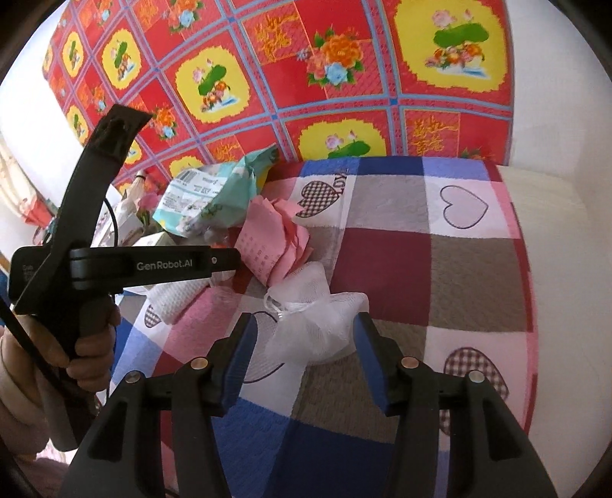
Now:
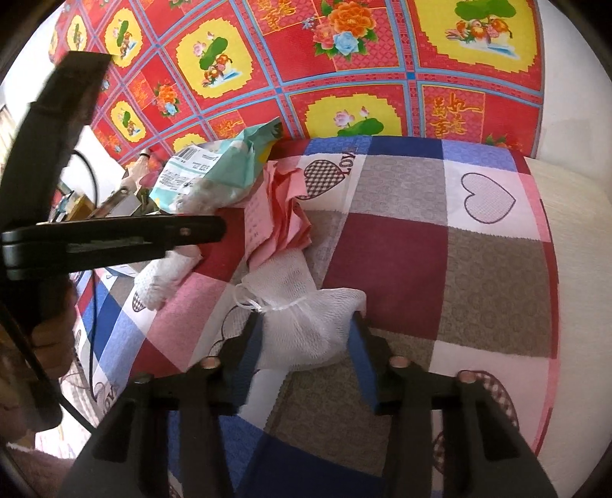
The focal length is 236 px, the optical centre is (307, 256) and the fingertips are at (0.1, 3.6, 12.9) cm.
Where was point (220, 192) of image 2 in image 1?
[225, 215]
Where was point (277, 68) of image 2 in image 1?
[272, 96]
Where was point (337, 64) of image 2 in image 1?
[328, 92]
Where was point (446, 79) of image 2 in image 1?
[425, 103]
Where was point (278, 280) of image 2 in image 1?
[296, 290]
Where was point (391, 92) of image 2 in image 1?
[376, 117]
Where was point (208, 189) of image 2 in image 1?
[214, 212]
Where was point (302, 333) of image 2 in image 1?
[314, 332]
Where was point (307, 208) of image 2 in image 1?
[308, 225]
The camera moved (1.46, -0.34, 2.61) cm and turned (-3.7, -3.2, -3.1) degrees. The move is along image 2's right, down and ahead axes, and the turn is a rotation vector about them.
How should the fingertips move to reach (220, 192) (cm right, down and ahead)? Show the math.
In image 1: (225, 215)
Lens distortion: too large to triangulate
Estimated depth ~ 19.3 cm
Right of the camera ~ -7.7 cm
Down from the camera ~ -5.6 cm
Offset = (right, down, depth) - fingertips = (-7.7, -5.6, 19.3) - (0.1, 3.6, 12.9) = (-7.8, -9.2, 6.4) cm
Between the fingers? no
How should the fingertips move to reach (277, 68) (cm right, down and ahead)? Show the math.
In image 1: (272, 96)
Lens distortion: too large to triangulate
Estimated depth ~ 18.8 cm
Right of the camera ~ -3.2 cm
Down from the camera ~ -19.8 cm
Offset = (right, down, depth) - fingertips = (-3.2, -19.8, 18.8) - (0.1, 3.6, 12.9) = (-3.3, -23.4, 5.9) cm
Between the fingers? no
